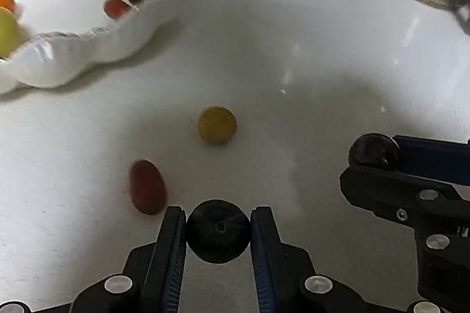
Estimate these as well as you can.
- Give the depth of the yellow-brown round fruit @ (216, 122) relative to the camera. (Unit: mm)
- 208 mm.
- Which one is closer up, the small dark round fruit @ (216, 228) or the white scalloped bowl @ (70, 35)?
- The small dark round fruit.
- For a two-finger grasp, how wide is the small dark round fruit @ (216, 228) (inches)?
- 0.8 in.
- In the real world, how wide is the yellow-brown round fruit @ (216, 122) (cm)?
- 2.3 cm.
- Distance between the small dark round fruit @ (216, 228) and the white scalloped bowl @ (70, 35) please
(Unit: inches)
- 4.9 in.
